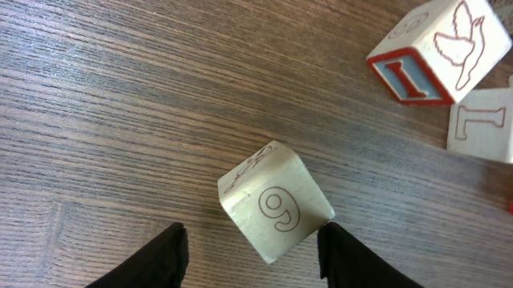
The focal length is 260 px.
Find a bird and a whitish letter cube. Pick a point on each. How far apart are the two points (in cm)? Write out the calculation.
Bird: at (460, 48), depth ≈ 9.0 cm
Whitish letter cube: at (276, 206), depth ≈ 8.6 cm
Offset in the image plane ≈ 8.4 cm
Depth offset = 9.0 - 8.6 = 0.4 cm
Straight-line distance = √(offset in the image plane² + depth offset²) = √(8.4² + 0.4²) = 8.4 cm
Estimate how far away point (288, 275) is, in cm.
12.8
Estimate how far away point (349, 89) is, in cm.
11.9
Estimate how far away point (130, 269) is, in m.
0.06
